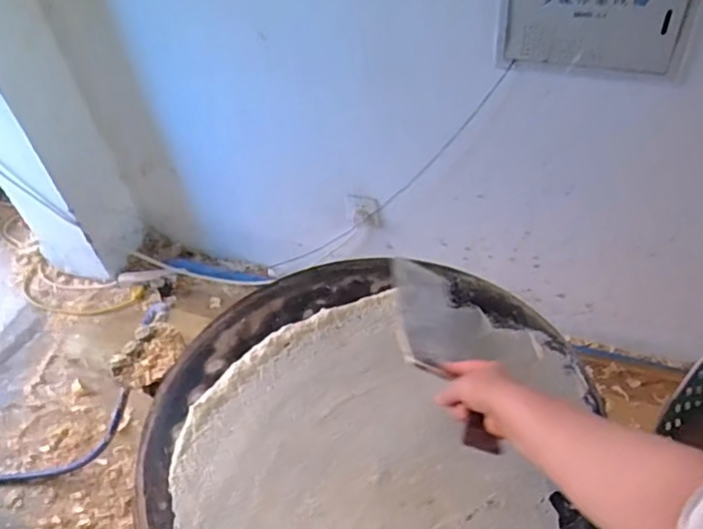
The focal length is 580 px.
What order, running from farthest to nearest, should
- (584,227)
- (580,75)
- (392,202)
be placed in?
(392,202)
(584,227)
(580,75)

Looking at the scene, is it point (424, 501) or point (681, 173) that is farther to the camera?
point (681, 173)

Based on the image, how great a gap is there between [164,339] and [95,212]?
0.936 metres

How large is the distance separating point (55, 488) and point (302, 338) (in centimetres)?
102.6

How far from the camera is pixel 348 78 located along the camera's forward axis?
1338 millimetres

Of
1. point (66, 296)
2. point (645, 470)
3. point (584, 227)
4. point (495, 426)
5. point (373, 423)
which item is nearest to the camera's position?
point (645, 470)

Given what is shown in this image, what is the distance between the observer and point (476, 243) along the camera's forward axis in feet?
4.808

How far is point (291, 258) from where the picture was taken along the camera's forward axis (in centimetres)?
174.0

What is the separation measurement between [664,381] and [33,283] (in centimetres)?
186.8

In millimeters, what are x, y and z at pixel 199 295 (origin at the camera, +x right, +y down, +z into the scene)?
(-466, 101, 1838)

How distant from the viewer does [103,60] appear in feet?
4.911

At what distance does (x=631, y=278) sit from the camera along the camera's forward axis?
141.6 cm

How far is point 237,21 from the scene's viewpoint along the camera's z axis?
4.436ft

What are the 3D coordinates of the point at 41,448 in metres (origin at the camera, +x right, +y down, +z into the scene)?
(-0.798, 0.478, 1.528)

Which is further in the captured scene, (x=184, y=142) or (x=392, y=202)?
(x=184, y=142)

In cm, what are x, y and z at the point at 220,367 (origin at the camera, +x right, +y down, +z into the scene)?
(-17.6, 14.2, 79.9)

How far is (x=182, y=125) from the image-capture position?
1.605 m

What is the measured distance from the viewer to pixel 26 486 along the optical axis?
146.8cm

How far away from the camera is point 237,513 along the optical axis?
65.4 centimetres

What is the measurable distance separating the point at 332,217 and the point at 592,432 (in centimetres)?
120.2

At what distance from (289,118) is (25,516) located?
1.161m

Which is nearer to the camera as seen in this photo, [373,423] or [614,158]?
[373,423]

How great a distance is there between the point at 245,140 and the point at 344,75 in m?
0.366
